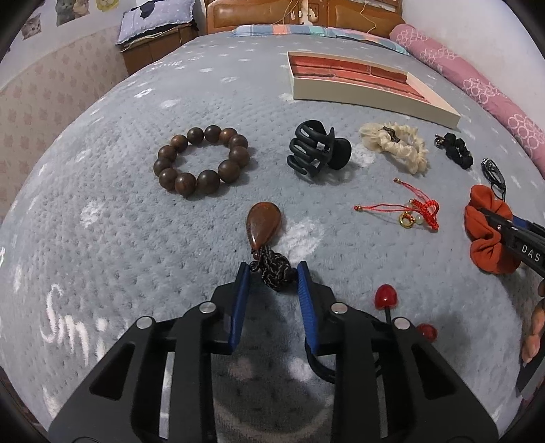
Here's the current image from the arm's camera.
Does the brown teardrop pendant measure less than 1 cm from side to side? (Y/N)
N.
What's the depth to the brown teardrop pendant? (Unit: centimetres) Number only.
13.9
